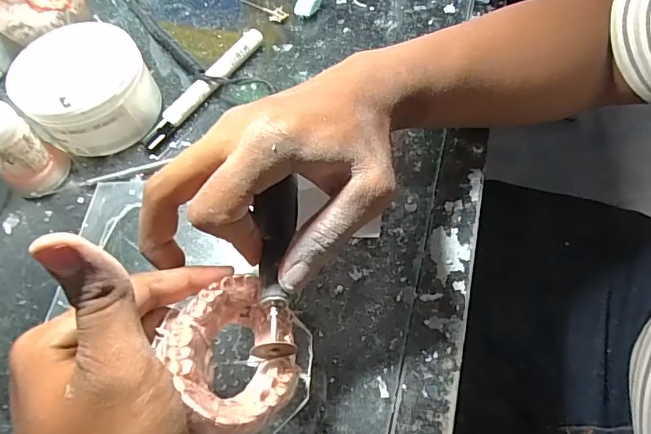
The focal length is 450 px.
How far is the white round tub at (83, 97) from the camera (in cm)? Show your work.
Edge pixels: (52, 30), (115, 154)
True size ≈ 11.2 cm
Apparent size = sqrt((115 - 52)^2 + (154 - 30)^2) = 139 px
Depth = focal length * true size / apparent size = 450 * 11.2 / 139 = 36.3 cm
